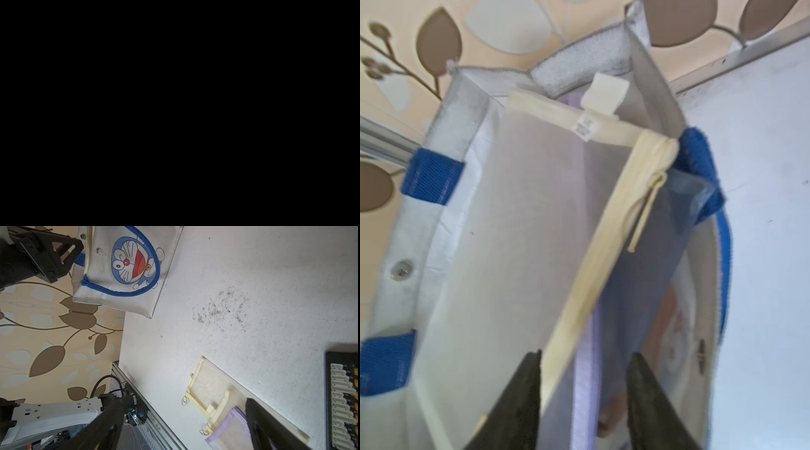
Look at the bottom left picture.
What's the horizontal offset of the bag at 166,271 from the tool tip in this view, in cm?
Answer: left by 5.9
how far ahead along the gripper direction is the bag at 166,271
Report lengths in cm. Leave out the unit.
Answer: 43.0
